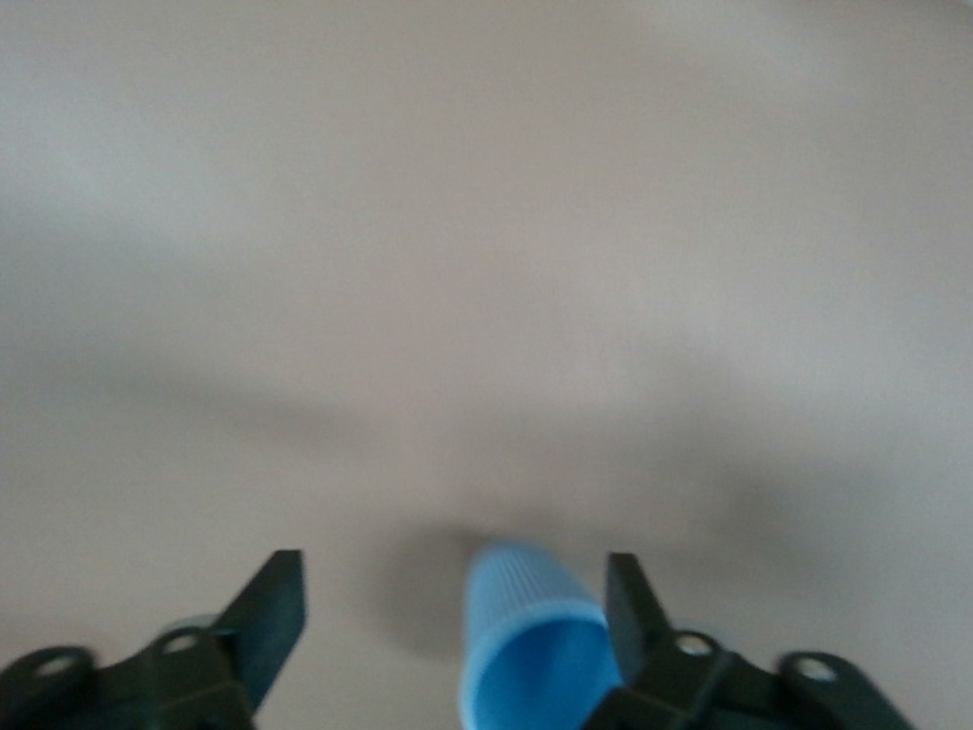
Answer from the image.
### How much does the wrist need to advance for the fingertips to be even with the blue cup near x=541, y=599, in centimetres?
9.5 centimetres

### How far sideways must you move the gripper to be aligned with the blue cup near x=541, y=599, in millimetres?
Right 33 millimetres

